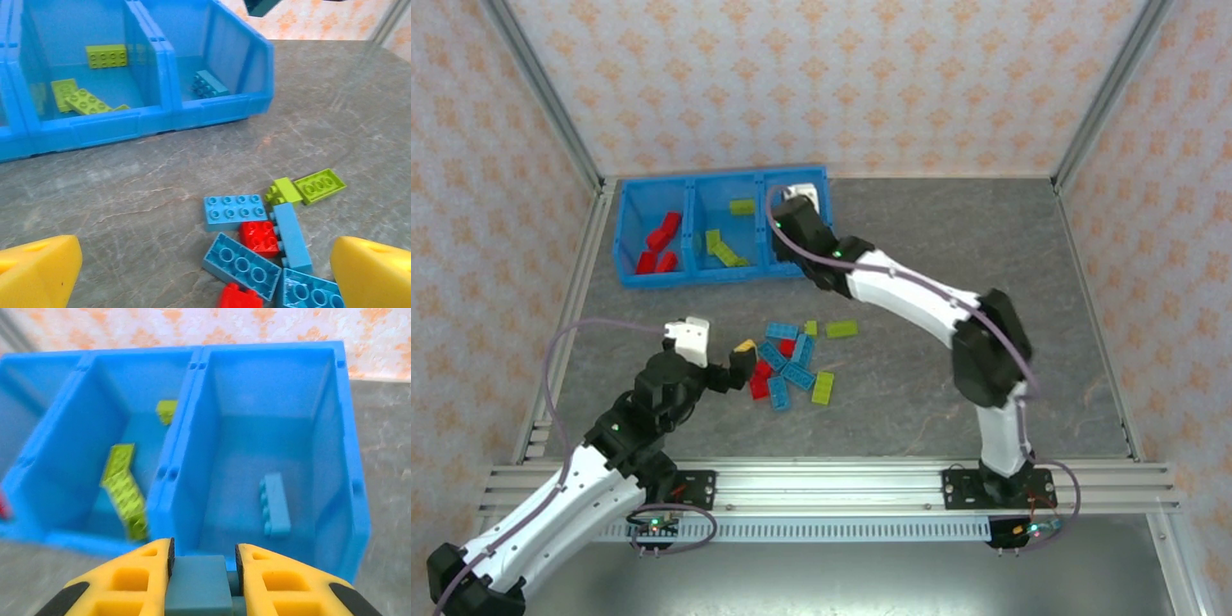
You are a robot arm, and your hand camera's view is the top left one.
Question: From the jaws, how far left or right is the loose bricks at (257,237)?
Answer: That's 5.1 cm to the right.

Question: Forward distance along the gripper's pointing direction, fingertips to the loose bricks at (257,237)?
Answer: About 12.0 cm, forward only.

